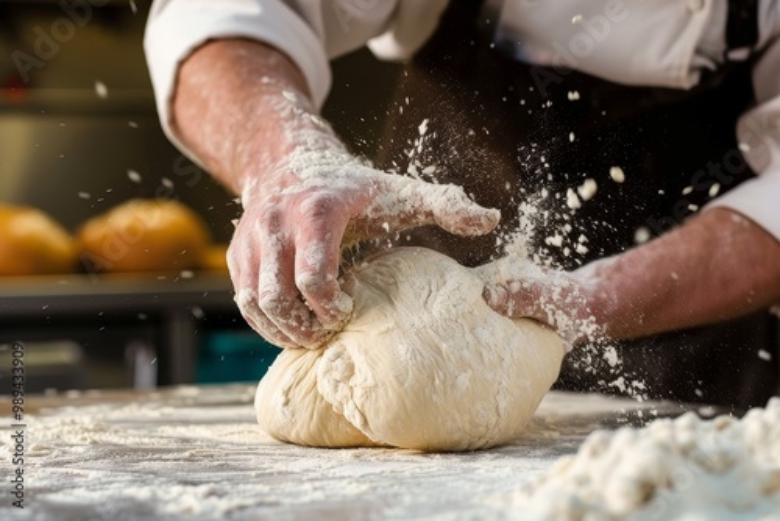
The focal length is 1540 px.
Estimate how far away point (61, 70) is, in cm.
260.1
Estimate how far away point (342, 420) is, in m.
1.182
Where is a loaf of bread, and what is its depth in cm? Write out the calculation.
Location: (144, 237)
Endpoints: (77, 241), (209, 234)
Size in pixels = sqrt((209 - 77)**2 + (241 - 234)**2) = 132 px
Actual size ~ 20.4 cm
Depth = focal length * actual size / size in pixels = 1540 * 20.4 / 132 = 238.0 cm
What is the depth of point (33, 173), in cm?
262.6
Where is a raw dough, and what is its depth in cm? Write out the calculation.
Location: (412, 364)
Endpoints: (256, 395), (559, 339)
Size in pixels = sqrt((559 - 256)**2 + (395 - 339)**2) = 308 px
Actual size ~ 23.6 cm
Depth = focal length * actual size / size in pixels = 1540 * 23.6 / 308 = 118.0 cm
